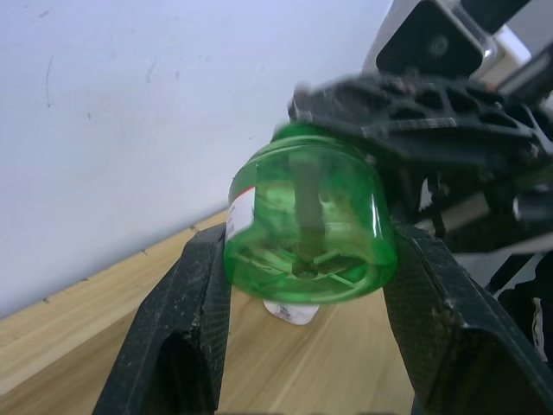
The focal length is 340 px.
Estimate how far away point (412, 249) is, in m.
0.074
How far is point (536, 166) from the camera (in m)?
0.096
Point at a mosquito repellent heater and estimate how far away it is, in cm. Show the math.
Position in the image: (291, 312)
Endpoints: (269, 311), (313, 316)
Size in pixels = sqrt((313 - 269)^2 + (316 - 311)^2) = 44 px
Physical size: about 4.5 cm
Depth = focal length * physical size / size in pixels = 340 * 4.5 / 44 = 34.8 cm
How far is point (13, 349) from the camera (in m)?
0.222
